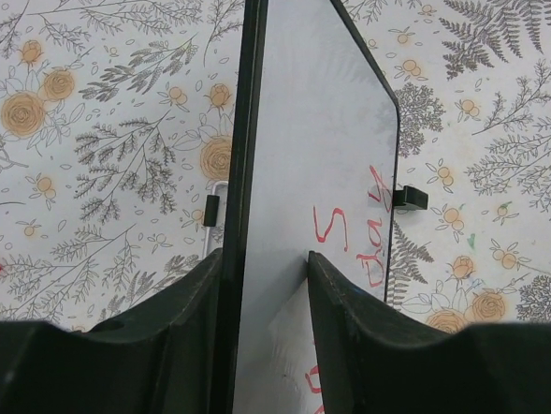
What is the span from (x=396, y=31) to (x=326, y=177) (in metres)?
0.22

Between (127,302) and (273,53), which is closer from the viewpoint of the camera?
(273,53)

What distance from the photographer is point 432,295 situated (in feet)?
0.99

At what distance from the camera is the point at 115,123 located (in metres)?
0.32

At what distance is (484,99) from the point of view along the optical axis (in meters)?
0.31

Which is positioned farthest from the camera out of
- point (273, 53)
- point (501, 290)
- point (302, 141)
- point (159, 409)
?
point (501, 290)

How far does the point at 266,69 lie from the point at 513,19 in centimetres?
30.5

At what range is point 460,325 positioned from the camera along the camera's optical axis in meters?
0.30

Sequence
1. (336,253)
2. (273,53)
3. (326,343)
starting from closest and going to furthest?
(326,343)
(273,53)
(336,253)

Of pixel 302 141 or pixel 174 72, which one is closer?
pixel 302 141

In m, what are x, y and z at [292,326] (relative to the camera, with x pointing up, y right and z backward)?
(-0.046, 0.006, -0.141)

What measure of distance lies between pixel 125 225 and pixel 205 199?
0.07 metres

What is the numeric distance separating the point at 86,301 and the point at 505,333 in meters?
0.34

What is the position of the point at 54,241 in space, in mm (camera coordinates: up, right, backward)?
(-29, -190, -311)

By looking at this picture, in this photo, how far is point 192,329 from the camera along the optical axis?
8.0cm

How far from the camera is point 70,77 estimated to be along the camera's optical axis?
319 millimetres

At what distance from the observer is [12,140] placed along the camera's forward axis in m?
0.32

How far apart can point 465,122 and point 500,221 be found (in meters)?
0.09

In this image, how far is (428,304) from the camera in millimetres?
303

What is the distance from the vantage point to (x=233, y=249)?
109 mm

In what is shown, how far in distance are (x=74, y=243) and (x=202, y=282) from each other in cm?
25.6

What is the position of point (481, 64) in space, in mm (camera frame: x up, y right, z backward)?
(121, 175, -314)
